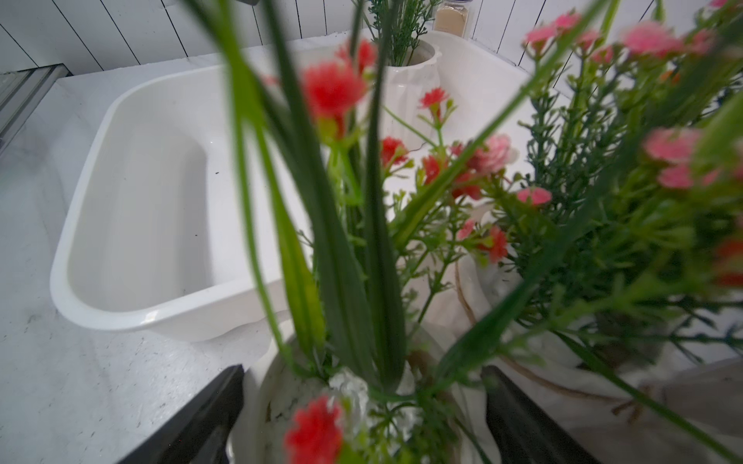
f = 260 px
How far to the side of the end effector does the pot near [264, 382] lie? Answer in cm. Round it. Should be 3 cm to the left.
